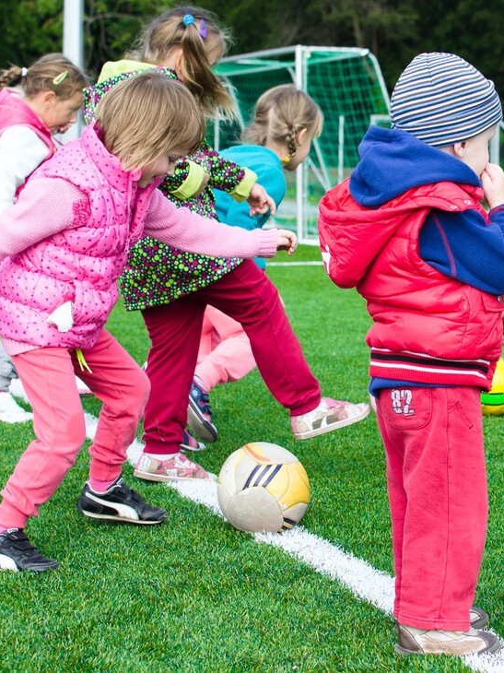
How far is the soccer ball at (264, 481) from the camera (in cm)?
370.7
